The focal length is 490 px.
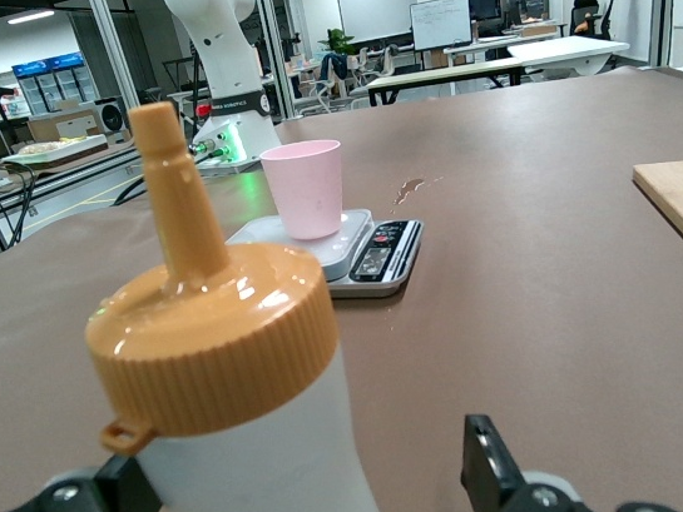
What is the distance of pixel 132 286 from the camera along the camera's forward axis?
0.112 metres

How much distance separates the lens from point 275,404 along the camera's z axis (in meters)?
0.092

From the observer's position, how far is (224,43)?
1.014 metres

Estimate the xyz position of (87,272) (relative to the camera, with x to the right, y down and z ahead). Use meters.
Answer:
(-0.316, 0.020, 0.610)

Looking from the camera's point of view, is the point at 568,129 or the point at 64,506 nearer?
the point at 64,506

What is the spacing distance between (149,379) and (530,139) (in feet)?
2.863

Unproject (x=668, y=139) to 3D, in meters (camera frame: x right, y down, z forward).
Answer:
(0.486, -0.173, 0.696)

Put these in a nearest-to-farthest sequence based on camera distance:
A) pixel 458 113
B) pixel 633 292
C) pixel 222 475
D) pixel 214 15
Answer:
pixel 222 475, pixel 633 292, pixel 214 15, pixel 458 113

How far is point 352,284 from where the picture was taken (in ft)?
1.334

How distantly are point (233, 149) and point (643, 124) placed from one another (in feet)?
2.570

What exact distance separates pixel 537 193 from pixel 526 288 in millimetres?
243

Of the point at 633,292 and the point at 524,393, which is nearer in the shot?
the point at 524,393

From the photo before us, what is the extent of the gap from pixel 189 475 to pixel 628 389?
26.2 centimetres

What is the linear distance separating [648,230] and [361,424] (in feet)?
1.118

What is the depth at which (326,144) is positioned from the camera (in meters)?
0.471

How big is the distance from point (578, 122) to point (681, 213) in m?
0.542

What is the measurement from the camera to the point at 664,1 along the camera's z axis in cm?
132.8

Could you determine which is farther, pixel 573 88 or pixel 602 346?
pixel 573 88

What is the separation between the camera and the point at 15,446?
0.324 m

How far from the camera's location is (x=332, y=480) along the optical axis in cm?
10.8

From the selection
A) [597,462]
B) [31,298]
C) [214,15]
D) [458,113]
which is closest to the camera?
[597,462]

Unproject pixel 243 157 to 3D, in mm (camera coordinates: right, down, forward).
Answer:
(-209, -213, 1042)

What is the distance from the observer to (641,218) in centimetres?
47.0
